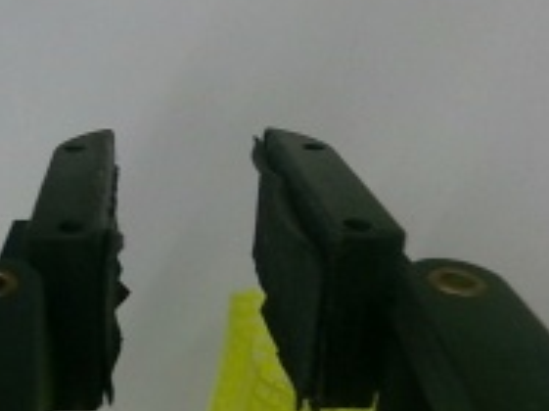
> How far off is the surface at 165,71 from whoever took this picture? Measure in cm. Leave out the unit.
18.1
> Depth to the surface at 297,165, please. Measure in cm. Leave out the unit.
9.8
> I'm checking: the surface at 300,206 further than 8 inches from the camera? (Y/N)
N
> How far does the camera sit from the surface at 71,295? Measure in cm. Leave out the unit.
7.9
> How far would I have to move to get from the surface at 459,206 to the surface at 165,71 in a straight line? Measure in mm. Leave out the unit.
85
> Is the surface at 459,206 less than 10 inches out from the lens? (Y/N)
Y
